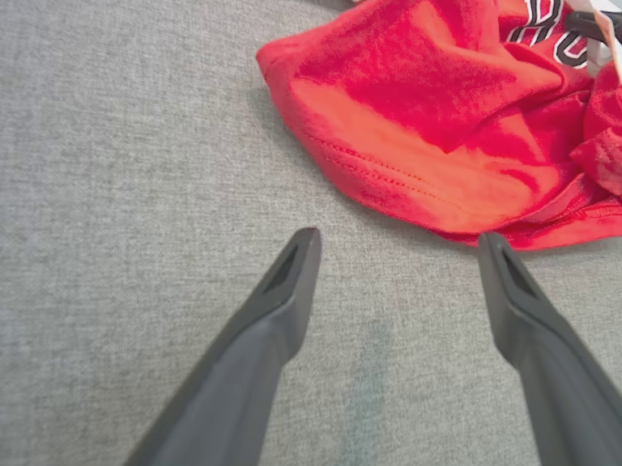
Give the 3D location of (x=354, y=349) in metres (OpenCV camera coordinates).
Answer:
(0.014, 0.038, 0.130)

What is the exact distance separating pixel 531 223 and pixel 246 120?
13.1 centimetres

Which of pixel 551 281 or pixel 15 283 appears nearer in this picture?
pixel 15 283

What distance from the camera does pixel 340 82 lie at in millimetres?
144

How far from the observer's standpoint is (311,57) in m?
0.135

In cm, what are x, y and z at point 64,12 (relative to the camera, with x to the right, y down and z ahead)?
(-7.7, -6.9, 13.4)

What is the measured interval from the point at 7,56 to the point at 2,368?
0.278 feet

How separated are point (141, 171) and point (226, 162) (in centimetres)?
2.5

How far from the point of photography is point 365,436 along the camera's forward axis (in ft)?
0.403

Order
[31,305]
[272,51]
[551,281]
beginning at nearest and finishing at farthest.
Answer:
[31,305], [272,51], [551,281]

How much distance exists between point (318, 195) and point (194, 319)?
0.190 feet

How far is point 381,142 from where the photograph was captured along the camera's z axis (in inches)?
5.78

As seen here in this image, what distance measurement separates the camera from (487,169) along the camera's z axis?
0.166 metres

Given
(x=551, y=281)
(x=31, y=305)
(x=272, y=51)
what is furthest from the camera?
(x=551, y=281)

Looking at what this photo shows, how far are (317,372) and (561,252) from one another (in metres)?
0.148

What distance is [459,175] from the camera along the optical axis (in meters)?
0.156

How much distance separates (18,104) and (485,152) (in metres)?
0.165

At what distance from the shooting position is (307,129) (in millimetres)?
138

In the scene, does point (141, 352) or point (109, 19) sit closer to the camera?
point (141, 352)

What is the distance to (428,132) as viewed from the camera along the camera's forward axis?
0.157m

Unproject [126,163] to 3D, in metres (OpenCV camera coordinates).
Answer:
(-0.052, -0.020, 0.124)

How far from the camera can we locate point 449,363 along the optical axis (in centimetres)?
14.1

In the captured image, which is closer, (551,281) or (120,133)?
(120,133)
